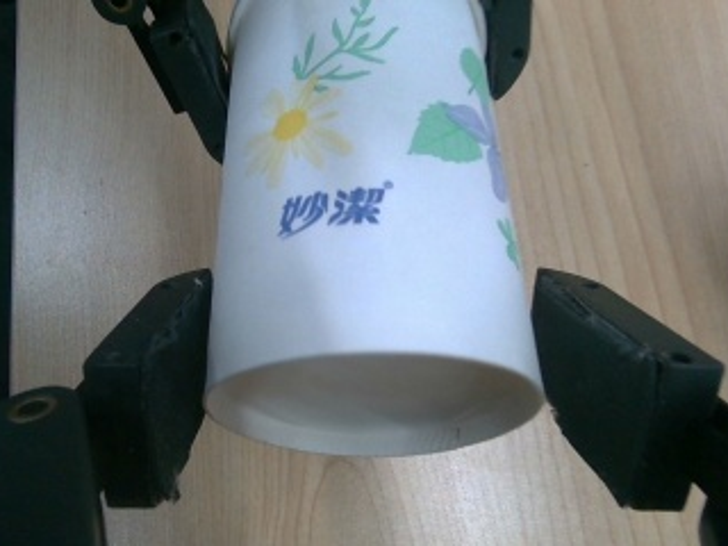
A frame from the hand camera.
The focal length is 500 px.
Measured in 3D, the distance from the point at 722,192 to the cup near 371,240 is 196 mm.
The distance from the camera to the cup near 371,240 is 62 mm.
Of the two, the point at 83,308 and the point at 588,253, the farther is the point at 588,253.
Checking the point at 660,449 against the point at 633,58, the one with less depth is the point at 660,449.
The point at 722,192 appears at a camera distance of 200 mm.
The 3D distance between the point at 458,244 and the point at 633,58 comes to 191 mm.
